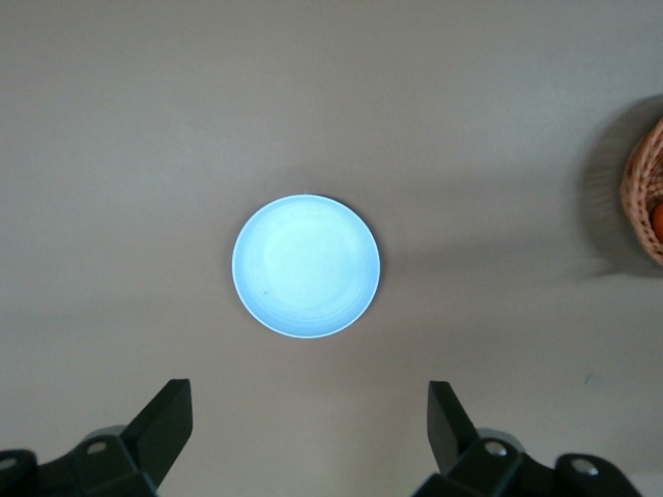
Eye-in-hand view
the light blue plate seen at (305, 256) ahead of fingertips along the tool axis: 16 in
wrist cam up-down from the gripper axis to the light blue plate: 1 in up
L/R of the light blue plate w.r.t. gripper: left
